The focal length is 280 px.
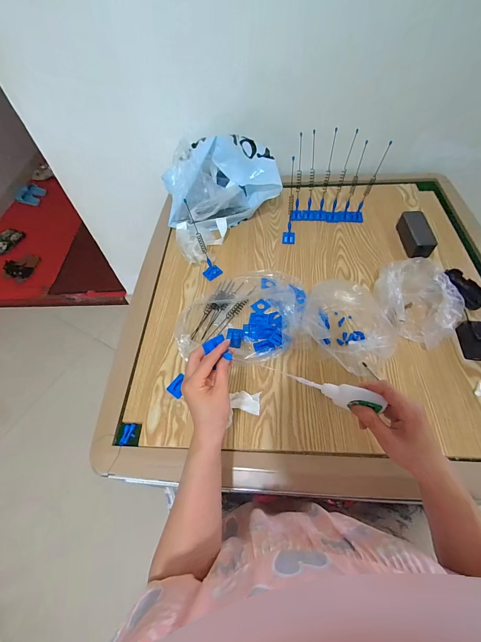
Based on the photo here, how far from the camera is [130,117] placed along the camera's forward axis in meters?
0.987

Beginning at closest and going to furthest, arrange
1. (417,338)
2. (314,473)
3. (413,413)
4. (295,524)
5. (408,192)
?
(413,413), (295,524), (417,338), (314,473), (408,192)

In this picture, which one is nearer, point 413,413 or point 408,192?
point 413,413

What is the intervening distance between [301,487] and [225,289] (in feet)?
1.731

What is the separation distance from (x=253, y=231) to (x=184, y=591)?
0.768 m

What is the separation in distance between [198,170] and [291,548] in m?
0.817

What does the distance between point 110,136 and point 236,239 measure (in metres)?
0.678

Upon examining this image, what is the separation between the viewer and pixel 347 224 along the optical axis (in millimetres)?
829

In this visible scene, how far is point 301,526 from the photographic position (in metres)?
0.390

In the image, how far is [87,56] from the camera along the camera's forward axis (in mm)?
858

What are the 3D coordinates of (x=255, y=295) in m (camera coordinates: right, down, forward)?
(0.036, -0.062, 0.699)

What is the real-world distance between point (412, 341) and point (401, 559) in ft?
1.395

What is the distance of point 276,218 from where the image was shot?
86.7cm

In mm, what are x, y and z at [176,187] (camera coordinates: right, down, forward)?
(-173, -364, 774)

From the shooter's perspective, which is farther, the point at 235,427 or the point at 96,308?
the point at 96,308

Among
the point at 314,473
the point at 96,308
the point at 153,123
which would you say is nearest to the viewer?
the point at 314,473

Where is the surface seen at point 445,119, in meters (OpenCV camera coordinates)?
(0.851, -0.839, 1.183)

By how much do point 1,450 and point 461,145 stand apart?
2587mm

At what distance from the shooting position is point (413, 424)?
0.318 m

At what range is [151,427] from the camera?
54.6cm

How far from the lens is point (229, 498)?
2.059ft

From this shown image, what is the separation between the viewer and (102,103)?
0.956 meters

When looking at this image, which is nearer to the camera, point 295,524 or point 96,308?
point 295,524
